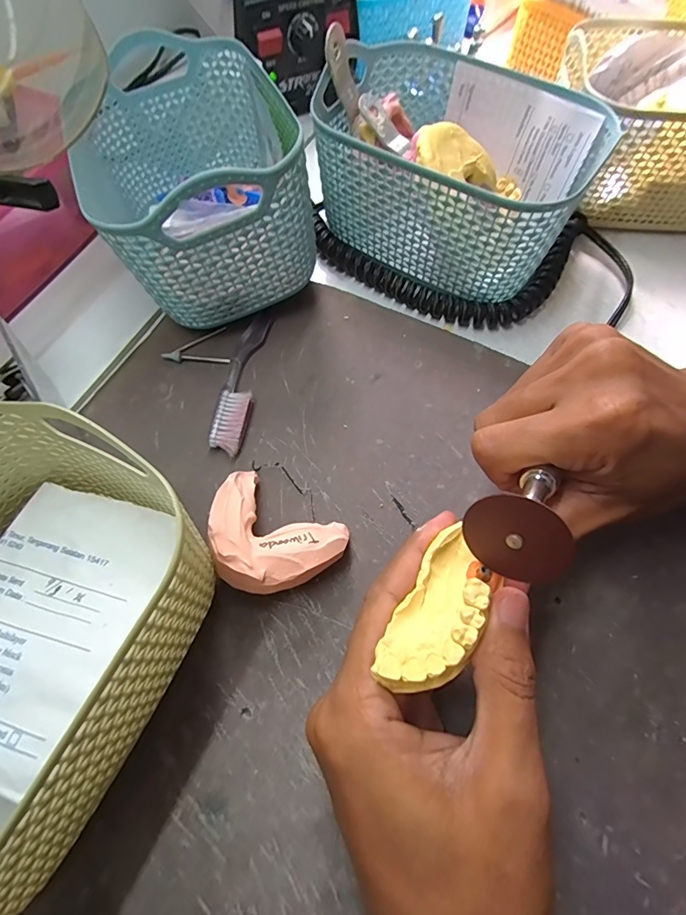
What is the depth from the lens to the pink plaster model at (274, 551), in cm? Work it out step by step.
Opposite edges: (221, 485), (342, 557)
Actual span across the view ≈ 6.8 cm
Apparent span = √((342 - 221)² + (557 - 485)²) = 141 px
Focal length ≈ 440 px
Distance = focal length · actual span / apparent span = 440 · 6.8 / 141 = 21.2 cm
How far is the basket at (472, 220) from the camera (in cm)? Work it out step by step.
Opposite edges: (310, 104), (585, 193)
Actual span across the view ≈ 19.2 cm
Apparent span = √((585 - 310)² + (193 - 104)²) = 289 px
Distance = focal length · actual span / apparent span = 440 · 19.2 / 289 = 29.2 cm
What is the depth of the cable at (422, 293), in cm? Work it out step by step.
Opposite edges: (312, 216), (587, 226)
Actual span across the view ≈ 19.0 cm
Apparent span = √((587 - 312)² + (226 - 216)²) = 275 px
Distance = focal length · actual span / apparent span = 440 · 19.0 / 275 = 30.4 cm
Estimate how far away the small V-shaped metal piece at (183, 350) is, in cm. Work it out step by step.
Opposite edges: (161, 355), (227, 327)
Actual span across the view ≈ 4.5 cm
Apparent span = √((227 - 161)² + (355 - 327)²) = 72 px
Distance = focal length · actual span / apparent span = 440 · 4.5 / 72 = 27.5 cm
